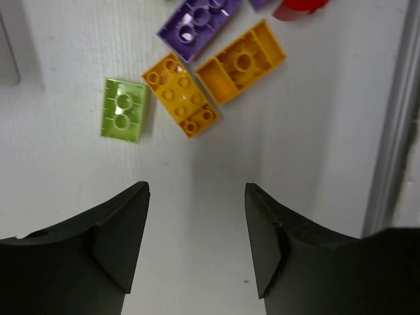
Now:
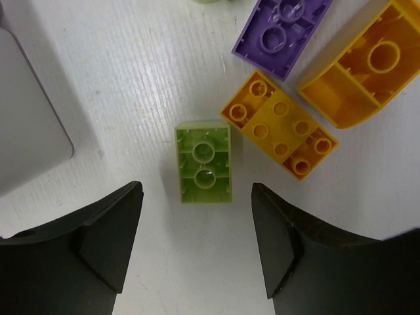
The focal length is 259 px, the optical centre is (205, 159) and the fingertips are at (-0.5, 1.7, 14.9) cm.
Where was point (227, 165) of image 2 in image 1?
[139, 115]
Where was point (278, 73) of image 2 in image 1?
[185, 57]
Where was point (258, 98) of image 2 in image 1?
[169, 71]
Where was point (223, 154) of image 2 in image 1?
[137, 106]
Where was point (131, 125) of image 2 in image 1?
[73, 71]
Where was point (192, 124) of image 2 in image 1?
[120, 79]
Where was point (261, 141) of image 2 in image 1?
[166, 103]
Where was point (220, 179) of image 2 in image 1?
[133, 125]
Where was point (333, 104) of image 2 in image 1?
[216, 87]
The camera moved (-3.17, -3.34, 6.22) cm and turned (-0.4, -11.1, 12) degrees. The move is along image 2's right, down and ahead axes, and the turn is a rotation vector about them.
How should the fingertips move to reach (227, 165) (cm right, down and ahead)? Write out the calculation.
Match in image 1: (139, 115)
Lens distortion: small
Corrected for the turn = (139, 115) rotated by (0.4, 11.1, -12) degrees = (183, 124)
Shift in x = 183 − 227 = -44 px
Pixels from centre = 183 − 205 = -22 px
Depth = (focal length × move right − pixels from centre × move ahead) ÷ shift = (259 × (-3.17) − (-22) × 6.22) ÷ (-44) = (-821.03 − (-136.84)) ÷ (-44) = -684.19 ÷ (-44) = 15.5 cm
Right of the camera = (x − centre x) × depth ÷ focal length = (227 − 205) × 15.5 ÷ 259 = 1.3 cm
Down from the camera = (y − centre y) × depth ÷ focal length = (165 − 159) × 15.5 ÷ 259 = 0.4 cm
Offset = (right, down, depth) − fingertips = (1.3, 0.4, 15.5) − (-0.5, 1.7, 14.9) = (1.8, -1.3, 0.6) cm
Between the fingers? maybe
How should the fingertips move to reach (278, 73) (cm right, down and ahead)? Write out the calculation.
Match in image 1: (185, 57)
Lens distortion: small
Corrected for the turn = (185, 57) rotated by (0.4, 11.1, -12) degrees = (214, 56)
Shift in x = 214 − 278 = -64 px
Pixels from centre = 214 − 205 = 9 px
Depth = (focal length × move right − pixels from centre × move ahead) ÷ shift = (259 × (-3.17) − 9 × 6.22) ÷ (-64) = (-821.03 − 55.98) ÷ (-64) = -877.01 ÷ (-64) = 13.7 cm
Right of the camera = (x − centre x) × depth ÷ focal length = (278 − 205) × 13.7 ÷ 259 = 3.9 cm
Down from the camera = (y − centre y) × depth ÷ focal length = (73 − 159) × 13.7 ÷ 259 = -4.5 cm
Offset = (right, down, depth) − fingertips = (3.9, -4.5, 13.7) − (-0.5, 1.7, 14.9) = (4.4, -6.2, -1.2) cm
Between the fingers? no
